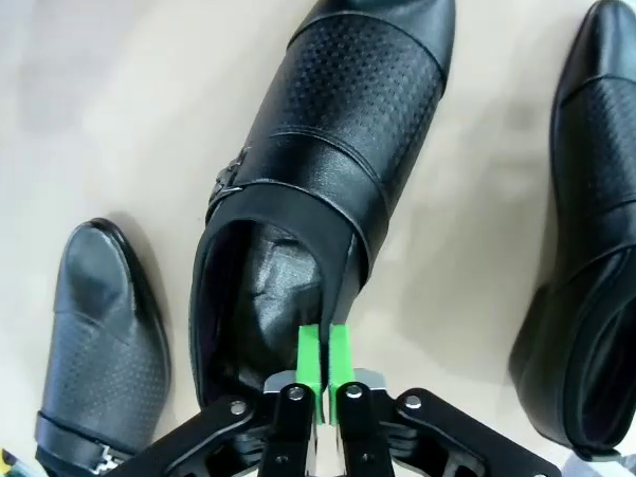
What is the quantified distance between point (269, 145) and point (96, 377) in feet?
0.642

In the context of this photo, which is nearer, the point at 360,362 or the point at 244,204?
the point at 244,204

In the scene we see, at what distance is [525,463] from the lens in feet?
0.228

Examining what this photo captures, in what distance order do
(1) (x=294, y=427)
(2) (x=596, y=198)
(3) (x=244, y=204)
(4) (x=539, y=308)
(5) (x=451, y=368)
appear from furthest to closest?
(5) (x=451, y=368), (4) (x=539, y=308), (2) (x=596, y=198), (3) (x=244, y=204), (1) (x=294, y=427)

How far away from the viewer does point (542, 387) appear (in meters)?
0.175

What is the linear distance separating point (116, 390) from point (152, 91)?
200 millimetres

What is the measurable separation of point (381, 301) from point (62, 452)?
0.239 m

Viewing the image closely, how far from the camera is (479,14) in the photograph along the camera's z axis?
189 millimetres

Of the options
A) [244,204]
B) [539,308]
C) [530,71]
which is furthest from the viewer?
[539,308]

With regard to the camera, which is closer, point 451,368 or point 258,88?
point 258,88

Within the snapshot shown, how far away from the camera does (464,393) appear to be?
0.243m

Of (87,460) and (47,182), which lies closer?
(87,460)

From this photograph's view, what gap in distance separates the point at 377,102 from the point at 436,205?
0.090 metres

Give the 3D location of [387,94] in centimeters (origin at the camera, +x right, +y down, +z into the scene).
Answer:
(2.9, -6.0, 15.1)

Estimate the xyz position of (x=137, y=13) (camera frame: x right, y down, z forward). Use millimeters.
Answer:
(-122, -153, 209)

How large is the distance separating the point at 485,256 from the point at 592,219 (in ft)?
0.248

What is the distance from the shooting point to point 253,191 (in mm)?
134

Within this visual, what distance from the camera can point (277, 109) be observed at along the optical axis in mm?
154

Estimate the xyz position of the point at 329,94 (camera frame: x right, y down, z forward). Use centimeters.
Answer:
(0.5, -5.8, 14.7)

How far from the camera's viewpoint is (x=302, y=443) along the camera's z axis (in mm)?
83

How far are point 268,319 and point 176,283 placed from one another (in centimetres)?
11.2

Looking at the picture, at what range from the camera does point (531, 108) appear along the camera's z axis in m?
0.198

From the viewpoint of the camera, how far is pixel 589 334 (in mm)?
142
